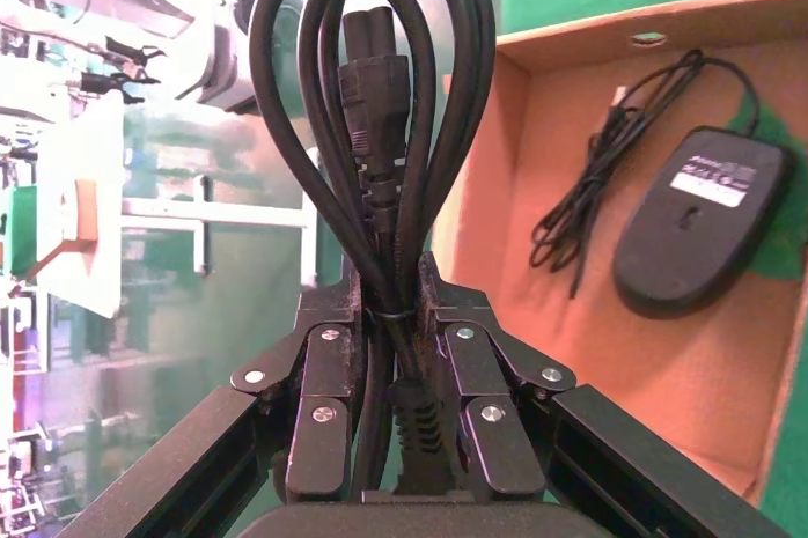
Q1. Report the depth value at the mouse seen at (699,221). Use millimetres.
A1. 262 mm.

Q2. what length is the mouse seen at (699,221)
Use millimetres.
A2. 106 mm.

